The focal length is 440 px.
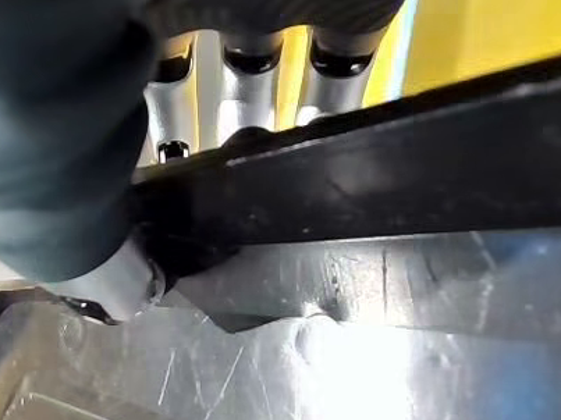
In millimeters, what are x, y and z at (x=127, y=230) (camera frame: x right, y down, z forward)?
(-31, 4, 86)

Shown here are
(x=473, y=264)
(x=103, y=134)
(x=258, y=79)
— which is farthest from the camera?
(x=258, y=79)

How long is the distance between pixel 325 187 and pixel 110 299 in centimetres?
5.1

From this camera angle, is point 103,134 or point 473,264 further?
point 473,264

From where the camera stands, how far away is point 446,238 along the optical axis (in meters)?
0.086

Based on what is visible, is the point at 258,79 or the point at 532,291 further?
the point at 258,79

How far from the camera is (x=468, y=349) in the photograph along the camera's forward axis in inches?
3.10

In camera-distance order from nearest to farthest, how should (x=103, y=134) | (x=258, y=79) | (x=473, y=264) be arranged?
(x=103, y=134), (x=473, y=264), (x=258, y=79)

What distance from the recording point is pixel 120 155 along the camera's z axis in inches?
2.65

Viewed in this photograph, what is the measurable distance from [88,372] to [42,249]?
0.230 ft

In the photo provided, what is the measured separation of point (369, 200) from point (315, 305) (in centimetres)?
2.5

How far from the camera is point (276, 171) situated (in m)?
0.086

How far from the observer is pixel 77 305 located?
0.309ft

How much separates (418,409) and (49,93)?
0.076 m

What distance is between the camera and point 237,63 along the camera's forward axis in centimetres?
12.7

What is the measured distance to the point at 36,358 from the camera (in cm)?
13.7

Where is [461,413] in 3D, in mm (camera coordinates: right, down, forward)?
(29, 34, 76)

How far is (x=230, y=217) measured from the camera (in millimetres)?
101

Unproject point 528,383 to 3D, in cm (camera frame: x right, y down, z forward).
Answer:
(3.8, 2.7, 7.4)

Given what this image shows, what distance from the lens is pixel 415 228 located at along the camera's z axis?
0.087 meters

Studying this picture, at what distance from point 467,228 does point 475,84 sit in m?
0.027

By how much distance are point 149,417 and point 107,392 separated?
1.9 centimetres

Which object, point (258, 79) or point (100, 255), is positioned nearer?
point (100, 255)
